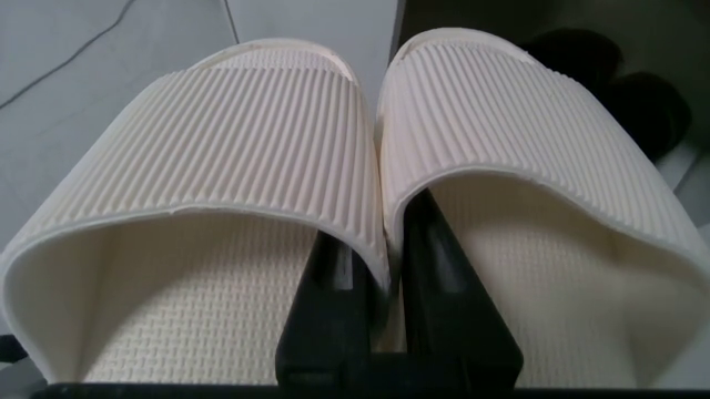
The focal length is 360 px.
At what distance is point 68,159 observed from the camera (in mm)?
821

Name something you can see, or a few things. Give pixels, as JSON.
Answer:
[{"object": "black slippers", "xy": [621, 94]}]

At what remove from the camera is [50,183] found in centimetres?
81.5
